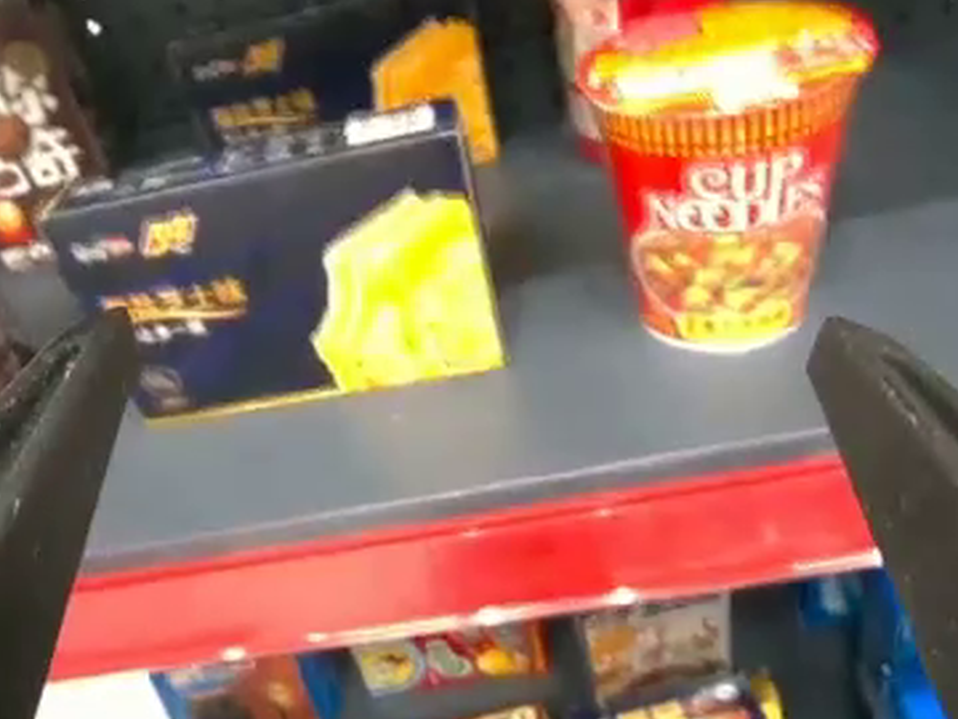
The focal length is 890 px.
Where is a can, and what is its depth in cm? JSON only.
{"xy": [719, 86], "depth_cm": 26.9}
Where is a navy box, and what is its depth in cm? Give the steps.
Pixel: (288, 259)
Endpoints: (247, 144), (293, 398)
Span in pixels = √((293 - 247)² + (398 - 144)²) = 258 px
Physical span ≈ 10.3 cm
Depth = focal length · physical span / span in pixels = 890 · 10.3 / 258 = 35.5 cm
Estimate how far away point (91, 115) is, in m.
0.477
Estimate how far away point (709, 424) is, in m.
0.309
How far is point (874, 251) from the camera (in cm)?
36.6
